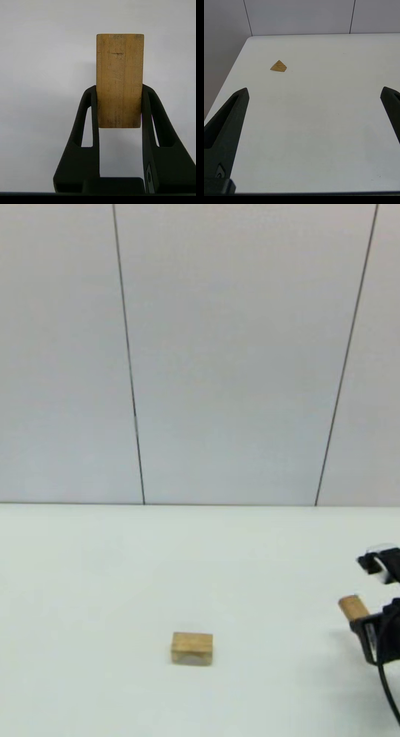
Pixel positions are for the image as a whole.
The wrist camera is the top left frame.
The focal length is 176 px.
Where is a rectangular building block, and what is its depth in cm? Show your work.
Position in the image: (119, 80)
Endpoints: (119, 128), (120, 33)
Apparent span = sqrt((120 - 119)^2 + (128 - 33)^2) = 95 px
Physical span: about 6.5 cm
Distance = focal length * physical span / apparent span = 176 * 6.5 / 95 = 12.0 cm
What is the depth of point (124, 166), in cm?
18.7
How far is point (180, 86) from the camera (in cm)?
19.3
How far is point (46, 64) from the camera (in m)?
0.19
